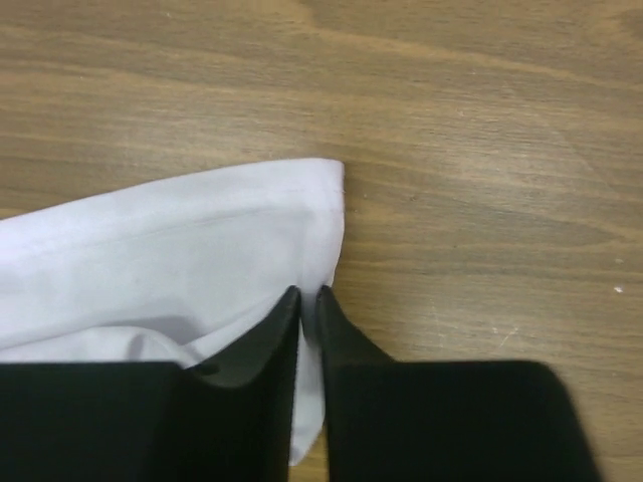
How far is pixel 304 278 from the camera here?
0.145m

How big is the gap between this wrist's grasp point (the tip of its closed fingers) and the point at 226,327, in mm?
33

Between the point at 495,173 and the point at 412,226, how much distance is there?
35 millimetres

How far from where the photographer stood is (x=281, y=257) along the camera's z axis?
0.145 meters

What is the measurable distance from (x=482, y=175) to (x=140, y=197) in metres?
0.126

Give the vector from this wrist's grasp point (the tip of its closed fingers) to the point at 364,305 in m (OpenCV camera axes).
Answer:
(0.021, 0.005, 0.003)

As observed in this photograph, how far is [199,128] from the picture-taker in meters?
0.144

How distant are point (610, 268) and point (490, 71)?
0.276 feet

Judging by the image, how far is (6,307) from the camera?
0.156m

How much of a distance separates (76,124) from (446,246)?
14.6cm

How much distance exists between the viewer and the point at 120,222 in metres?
0.146

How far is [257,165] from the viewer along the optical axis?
0.471 ft

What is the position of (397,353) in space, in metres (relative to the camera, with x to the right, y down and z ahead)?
(0.029, 0.044, 0.155)

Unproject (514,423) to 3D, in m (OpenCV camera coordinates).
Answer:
(0.015, 0.014, 0.031)

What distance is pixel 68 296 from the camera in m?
0.153

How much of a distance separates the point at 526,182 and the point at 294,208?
0.084m

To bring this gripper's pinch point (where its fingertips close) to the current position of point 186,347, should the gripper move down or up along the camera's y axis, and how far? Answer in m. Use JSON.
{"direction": "down", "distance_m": 0.020}

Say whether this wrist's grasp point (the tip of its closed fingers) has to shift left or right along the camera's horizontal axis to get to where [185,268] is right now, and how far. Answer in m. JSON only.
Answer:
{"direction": "left", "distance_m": 0.046}

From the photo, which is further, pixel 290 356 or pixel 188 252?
pixel 188 252

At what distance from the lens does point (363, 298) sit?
0.499 feet

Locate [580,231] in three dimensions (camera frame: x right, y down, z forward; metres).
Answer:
(0.093, -0.004, 0.142)

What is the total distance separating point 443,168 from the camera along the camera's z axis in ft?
0.464

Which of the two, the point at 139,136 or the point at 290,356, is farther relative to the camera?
the point at 139,136

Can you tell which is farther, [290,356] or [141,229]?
[141,229]

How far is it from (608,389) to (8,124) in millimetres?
253
